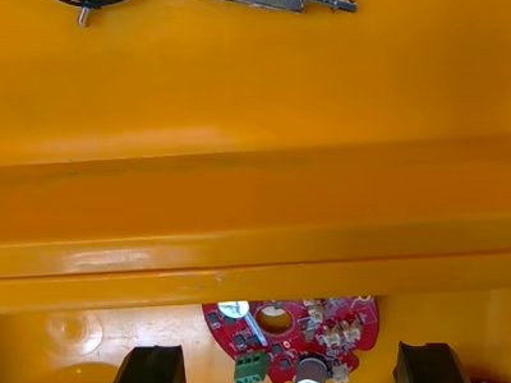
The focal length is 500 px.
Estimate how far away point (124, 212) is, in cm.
19.7
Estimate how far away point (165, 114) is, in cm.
23.4
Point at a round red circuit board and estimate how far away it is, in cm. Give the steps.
Position in the image: (332, 331)
Endpoints: (222, 345), (376, 338)
Size in the image = √((376 - 222)² + (345 - 338)²) = 154 px
Real size ≈ 8.3 cm
Depth = focal length · real size / size in the image = 500 · 8.3 / 154 = 26.9 cm
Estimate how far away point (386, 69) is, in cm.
22.8
